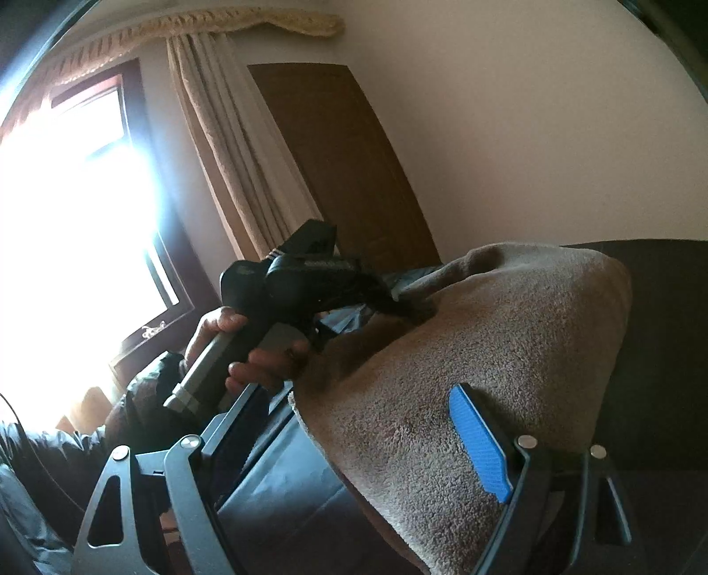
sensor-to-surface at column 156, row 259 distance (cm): 102.4
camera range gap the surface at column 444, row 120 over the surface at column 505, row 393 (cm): 114.3
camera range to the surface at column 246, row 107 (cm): 93.1
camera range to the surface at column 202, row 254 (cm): 112.3
